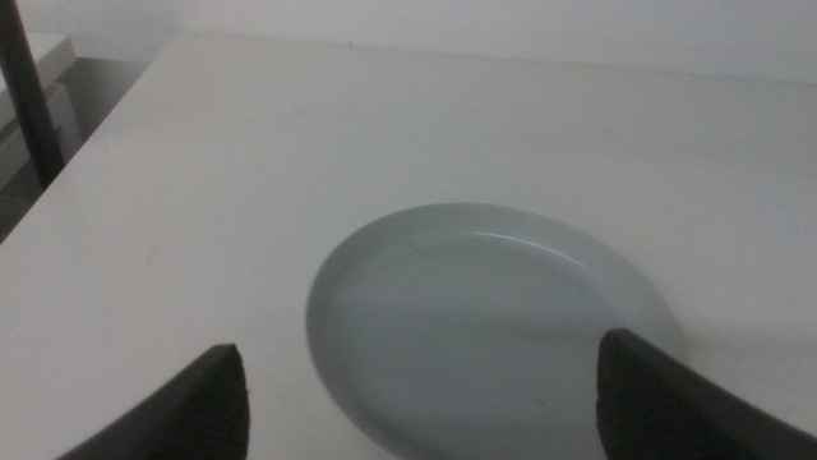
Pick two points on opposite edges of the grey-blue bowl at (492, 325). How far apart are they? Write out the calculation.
Physical span ≈ 18.2 cm
Edge pixels: (307, 331), (682, 331)
Apparent span = 682 − 307 = 375 px
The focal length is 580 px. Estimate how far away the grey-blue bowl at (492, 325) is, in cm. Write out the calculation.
Distance from the camera = focal length × physical span ÷ apparent span = 580 × 18.2 ÷ 375 = 28.1 cm
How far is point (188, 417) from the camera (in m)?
0.088
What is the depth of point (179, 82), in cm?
50.1
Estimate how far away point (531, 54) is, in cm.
59.8
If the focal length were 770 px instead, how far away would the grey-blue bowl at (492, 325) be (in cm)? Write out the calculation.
Distance from the camera = focal length × physical span ÷ apparent span = 770 × 18.2 ÷ 375 = 37.4 cm
